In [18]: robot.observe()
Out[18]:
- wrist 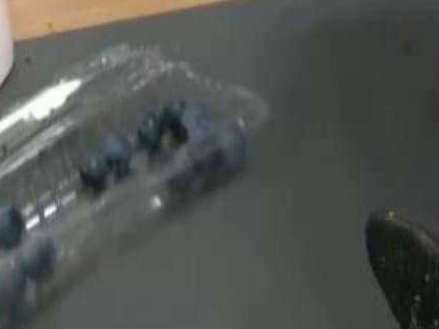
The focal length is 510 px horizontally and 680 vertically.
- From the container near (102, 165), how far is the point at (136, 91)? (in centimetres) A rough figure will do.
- 7 centimeters
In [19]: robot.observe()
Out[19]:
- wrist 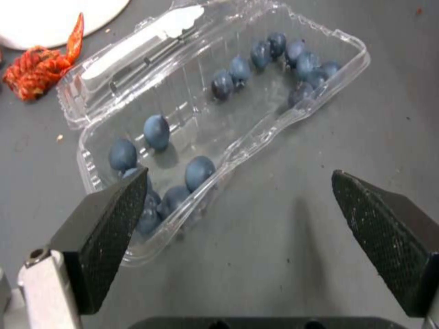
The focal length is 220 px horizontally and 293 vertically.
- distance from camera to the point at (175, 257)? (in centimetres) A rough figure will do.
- 13 centimeters
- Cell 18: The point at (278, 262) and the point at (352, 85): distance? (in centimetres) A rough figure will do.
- 14 centimeters
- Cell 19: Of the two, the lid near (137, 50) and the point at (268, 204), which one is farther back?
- the lid near (137, 50)
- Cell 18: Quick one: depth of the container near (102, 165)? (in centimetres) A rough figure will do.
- 32 centimeters
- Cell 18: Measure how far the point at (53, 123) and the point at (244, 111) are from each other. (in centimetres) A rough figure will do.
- 14 centimeters
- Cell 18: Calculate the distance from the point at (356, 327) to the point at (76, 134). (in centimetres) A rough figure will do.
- 22 centimeters
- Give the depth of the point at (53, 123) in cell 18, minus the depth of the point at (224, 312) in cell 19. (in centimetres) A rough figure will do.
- 25 centimeters
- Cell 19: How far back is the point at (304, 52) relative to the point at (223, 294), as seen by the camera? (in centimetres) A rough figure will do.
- 7 centimeters
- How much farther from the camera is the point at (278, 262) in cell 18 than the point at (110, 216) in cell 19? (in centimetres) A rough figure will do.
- 18 centimeters
